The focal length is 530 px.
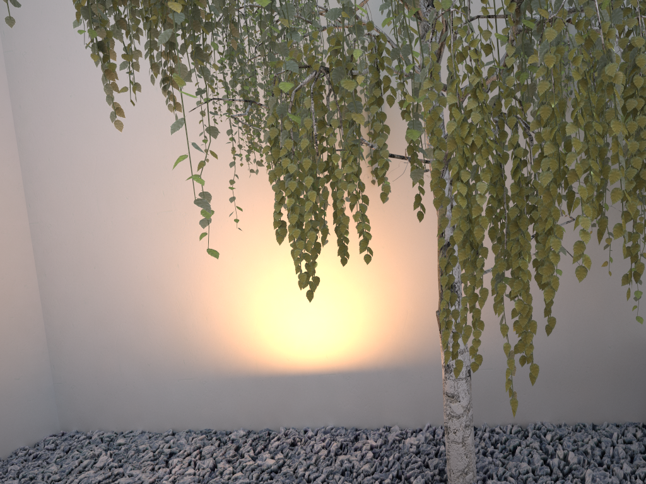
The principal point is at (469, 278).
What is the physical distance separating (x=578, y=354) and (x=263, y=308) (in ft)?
5.16

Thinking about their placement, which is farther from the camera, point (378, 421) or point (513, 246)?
point (378, 421)

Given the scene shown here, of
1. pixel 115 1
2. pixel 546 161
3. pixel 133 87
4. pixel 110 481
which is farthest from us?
pixel 110 481

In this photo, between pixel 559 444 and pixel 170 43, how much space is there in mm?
1962

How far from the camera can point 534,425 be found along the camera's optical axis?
249 centimetres

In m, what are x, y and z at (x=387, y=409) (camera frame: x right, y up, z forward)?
(-0.41, -0.66, 2.63)

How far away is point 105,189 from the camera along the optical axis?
2723 mm

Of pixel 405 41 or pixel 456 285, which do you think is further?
pixel 456 285

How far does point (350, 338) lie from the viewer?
262cm

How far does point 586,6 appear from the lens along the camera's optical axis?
87 cm

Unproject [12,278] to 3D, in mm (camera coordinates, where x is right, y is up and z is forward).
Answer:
(-2357, -5, 2721)

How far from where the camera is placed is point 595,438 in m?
2.28

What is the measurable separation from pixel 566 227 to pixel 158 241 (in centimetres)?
205

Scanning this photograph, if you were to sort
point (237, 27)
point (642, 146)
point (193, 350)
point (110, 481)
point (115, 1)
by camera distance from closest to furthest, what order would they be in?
point (642, 146), point (115, 1), point (237, 27), point (110, 481), point (193, 350)

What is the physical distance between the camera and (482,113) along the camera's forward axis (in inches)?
33.0

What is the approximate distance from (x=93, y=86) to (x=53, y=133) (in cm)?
34

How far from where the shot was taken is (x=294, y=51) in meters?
1.10

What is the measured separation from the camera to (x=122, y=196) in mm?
2714

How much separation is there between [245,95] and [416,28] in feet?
3.62

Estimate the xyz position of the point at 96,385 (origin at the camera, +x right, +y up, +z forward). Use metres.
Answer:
(-2.02, -0.58, 2.87)

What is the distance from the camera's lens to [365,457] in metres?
2.30

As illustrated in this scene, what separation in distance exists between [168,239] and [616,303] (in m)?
2.25

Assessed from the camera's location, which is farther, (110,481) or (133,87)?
(110,481)
